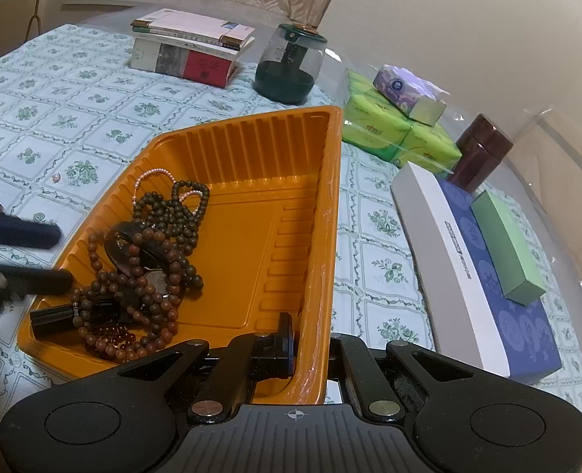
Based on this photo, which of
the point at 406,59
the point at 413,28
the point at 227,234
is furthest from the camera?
the point at 406,59

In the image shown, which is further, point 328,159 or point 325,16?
point 325,16

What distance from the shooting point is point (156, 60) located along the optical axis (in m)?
0.485

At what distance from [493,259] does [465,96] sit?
124.9 centimetres

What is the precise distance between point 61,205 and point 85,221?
0.257ft

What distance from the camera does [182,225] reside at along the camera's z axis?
255mm

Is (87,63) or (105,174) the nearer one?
(105,174)

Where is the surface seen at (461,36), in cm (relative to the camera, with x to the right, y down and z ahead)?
(78.1, -93.6, 100.5)

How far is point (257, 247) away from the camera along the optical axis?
24.0 centimetres

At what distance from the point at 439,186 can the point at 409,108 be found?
0.586ft

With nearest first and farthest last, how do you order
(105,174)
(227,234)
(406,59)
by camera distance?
(227,234)
(105,174)
(406,59)

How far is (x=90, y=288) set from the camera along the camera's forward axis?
0.183 metres

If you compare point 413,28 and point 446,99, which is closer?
point 446,99

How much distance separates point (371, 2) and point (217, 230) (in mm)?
1308

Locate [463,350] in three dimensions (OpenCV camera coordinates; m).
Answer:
(0.182, 0.118, 0.264)

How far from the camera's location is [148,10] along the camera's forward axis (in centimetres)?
79.9

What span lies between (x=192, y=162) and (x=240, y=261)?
0.144m

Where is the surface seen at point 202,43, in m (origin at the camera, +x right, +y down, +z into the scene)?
(-0.164, -0.360, 0.463)

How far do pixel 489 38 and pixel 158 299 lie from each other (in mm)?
1625

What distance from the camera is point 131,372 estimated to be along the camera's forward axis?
62mm

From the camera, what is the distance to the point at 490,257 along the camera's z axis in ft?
1.264

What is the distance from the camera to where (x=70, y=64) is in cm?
42.9

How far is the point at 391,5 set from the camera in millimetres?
979
